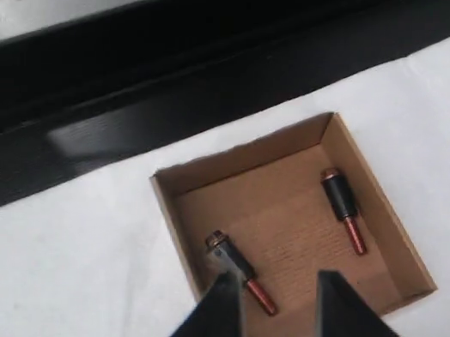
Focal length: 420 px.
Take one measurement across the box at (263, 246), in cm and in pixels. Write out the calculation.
True span ≈ 14.6 cm
Endpoints: (189, 282), (381, 191)
Span in pixels = √((381 − 189)² + (282 − 191)²) = 212 px
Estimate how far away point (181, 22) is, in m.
0.38
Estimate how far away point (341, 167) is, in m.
0.34
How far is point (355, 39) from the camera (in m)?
0.40
